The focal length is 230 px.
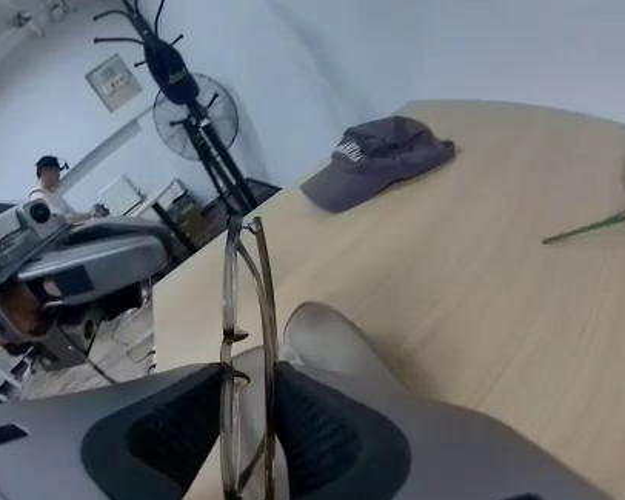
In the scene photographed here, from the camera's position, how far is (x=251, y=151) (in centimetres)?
249.1

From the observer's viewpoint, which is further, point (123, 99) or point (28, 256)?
point (123, 99)

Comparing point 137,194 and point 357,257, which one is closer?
point 357,257

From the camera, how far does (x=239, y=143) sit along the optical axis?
261.6 centimetres

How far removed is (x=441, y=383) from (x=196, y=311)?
0.375 m

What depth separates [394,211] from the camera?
381 mm

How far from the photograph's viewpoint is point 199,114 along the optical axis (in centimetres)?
95.6

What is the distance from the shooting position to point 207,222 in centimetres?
276.7

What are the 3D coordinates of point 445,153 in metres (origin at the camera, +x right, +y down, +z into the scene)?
(0.259, -0.177, 0.420)

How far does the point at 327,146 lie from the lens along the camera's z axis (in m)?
1.474

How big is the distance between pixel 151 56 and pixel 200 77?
5.577 ft

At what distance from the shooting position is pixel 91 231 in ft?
0.433

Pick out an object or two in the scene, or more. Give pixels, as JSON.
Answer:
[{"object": "folded thin-framed glasses", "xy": [247, 300]}, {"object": "case", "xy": [344, 337]}]

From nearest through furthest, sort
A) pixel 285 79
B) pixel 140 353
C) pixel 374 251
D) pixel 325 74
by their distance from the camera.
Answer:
pixel 374 251, pixel 325 74, pixel 285 79, pixel 140 353

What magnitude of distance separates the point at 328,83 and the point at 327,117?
22.0 cm

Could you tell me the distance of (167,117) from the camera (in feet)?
5.793

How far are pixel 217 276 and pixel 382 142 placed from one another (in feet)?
1.354

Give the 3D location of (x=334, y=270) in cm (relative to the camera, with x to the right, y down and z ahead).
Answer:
(3.2, 2.8, 33.8)
